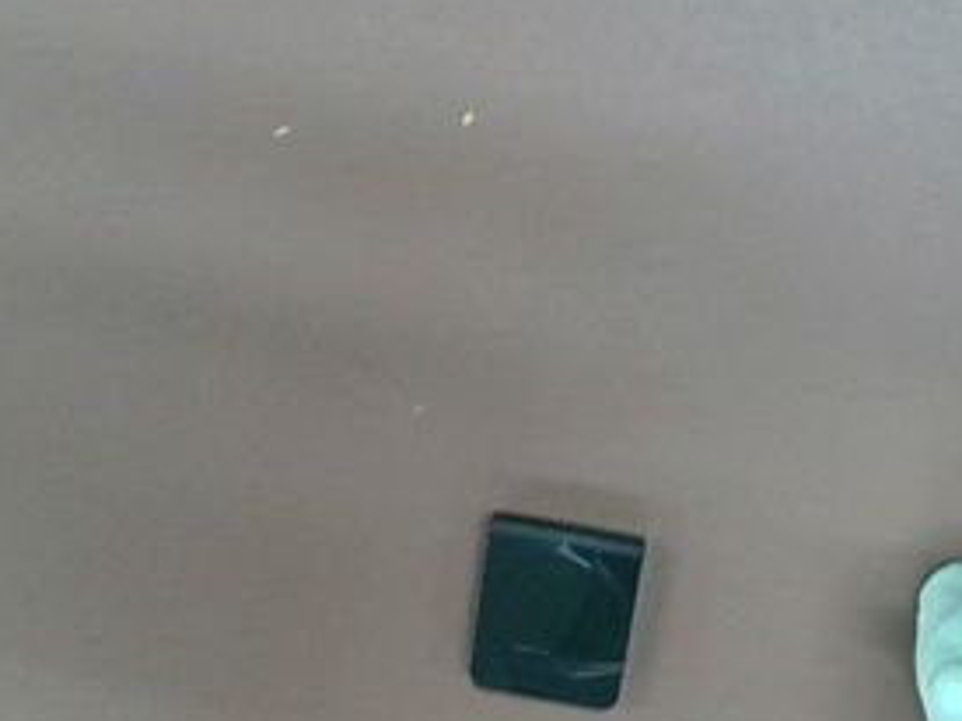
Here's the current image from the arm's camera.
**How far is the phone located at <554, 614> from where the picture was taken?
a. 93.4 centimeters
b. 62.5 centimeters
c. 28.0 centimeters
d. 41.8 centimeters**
b

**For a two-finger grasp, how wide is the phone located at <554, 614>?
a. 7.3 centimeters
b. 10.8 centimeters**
a

